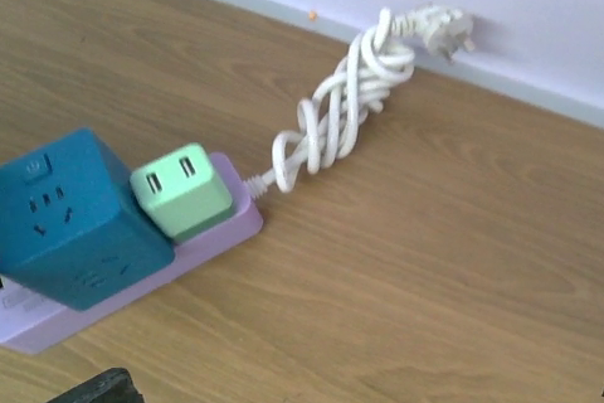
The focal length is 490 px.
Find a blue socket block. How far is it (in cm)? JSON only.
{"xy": [68, 232], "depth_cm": 21.6}
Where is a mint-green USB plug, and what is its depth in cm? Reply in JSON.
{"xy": [178, 188], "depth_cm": 24.4}
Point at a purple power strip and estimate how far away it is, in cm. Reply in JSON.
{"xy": [22, 320], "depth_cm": 26.2}
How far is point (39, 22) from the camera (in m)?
0.401
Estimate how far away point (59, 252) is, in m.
0.217
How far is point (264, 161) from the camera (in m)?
0.350
